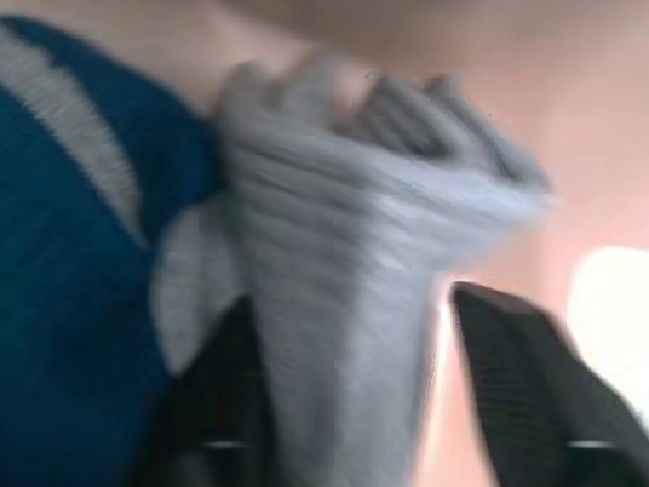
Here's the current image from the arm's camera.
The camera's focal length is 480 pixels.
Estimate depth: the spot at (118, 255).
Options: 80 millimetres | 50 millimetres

80 millimetres

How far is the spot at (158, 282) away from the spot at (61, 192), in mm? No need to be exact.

21 millimetres

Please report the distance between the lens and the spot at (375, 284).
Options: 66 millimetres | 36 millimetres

66 millimetres

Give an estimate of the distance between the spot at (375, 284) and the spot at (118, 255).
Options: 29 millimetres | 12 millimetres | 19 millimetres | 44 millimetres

44 millimetres

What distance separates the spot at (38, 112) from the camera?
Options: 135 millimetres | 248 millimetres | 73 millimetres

73 millimetres

